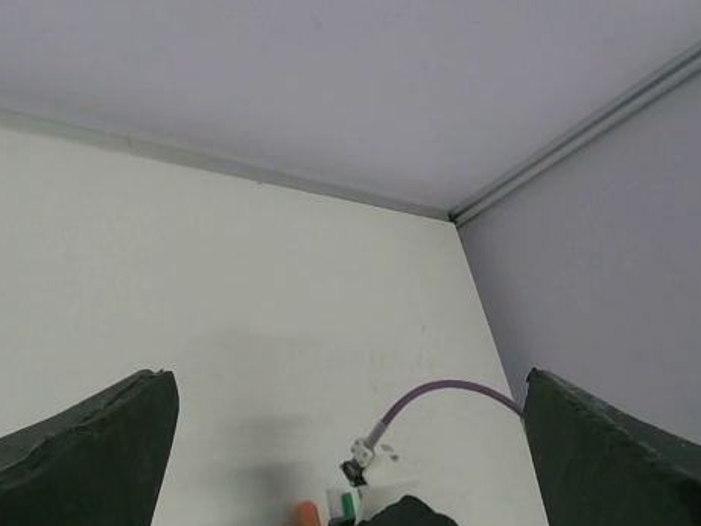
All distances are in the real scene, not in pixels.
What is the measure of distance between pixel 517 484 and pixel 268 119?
60.8 centimetres

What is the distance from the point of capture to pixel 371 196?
0.936 m

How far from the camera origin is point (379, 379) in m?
0.763

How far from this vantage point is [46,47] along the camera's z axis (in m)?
0.556

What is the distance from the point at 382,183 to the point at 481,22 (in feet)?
1.014

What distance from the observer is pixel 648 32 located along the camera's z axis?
765mm

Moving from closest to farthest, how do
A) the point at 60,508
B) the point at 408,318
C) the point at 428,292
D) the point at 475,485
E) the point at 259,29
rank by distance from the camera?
the point at 60,508 < the point at 259,29 < the point at 475,485 < the point at 408,318 < the point at 428,292

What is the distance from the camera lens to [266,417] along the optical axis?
24.78 inches

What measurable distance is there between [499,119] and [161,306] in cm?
53.2

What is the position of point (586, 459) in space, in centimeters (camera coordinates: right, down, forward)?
(4.3, 3.6, 10.5)

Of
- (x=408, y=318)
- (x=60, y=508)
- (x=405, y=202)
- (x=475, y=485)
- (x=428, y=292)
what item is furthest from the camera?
(x=405, y=202)

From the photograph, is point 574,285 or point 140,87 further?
point 574,285

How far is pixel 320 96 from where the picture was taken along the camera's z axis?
714mm

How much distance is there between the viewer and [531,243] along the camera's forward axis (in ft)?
3.230

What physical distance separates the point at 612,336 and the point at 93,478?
87.9cm

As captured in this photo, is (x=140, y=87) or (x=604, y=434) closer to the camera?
(x=604, y=434)

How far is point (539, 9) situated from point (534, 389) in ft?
2.115

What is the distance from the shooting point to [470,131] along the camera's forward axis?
2.837ft

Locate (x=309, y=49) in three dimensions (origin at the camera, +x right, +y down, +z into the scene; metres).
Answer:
(-0.043, -0.224, 0.644)

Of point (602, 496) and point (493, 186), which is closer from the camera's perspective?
point (602, 496)

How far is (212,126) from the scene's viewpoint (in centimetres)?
71.3

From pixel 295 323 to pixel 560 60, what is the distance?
46.9 cm

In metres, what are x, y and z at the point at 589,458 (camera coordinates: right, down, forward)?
(0.043, 0.035, 0.104)
